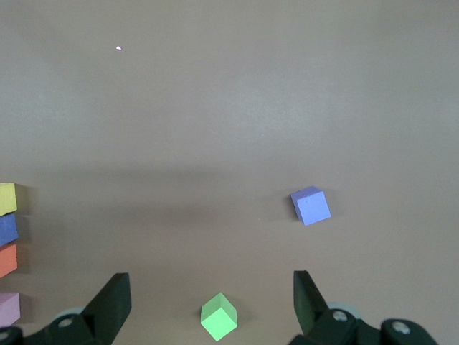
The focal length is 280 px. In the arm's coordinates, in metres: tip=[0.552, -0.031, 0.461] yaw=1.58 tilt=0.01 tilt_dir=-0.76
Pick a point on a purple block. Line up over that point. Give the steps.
Purple block: pixel (310, 201)
Where the gripper would land: (225, 174)
Error right in the picture: about 0.175 m
Error up in the picture: about -0.051 m
Picture right, in the arm's axes = (cos(yaw), sin(yaw)) = (cos(1.58), sin(1.58)) = (-0.009, 1.000)
Picture up, in the arm's axes = (-sin(yaw), cos(yaw)) = (-1.000, -0.009)
Move = error right * picture right + error up * picture up = 0.175 * (-0.009, 1.000) + (-0.051) * (-1.000, -0.009) = (0.049, 0.175) m
Target = tip + move = (0.552, -0.031) + (0.049, 0.175) = (0.601, 0.144) m
Length of the move = sqrt(0.049^2 + 0.175^2) = 0.182 m
Lined up before the move (within 0.02 m)? 0.182 >= 0.02, so no
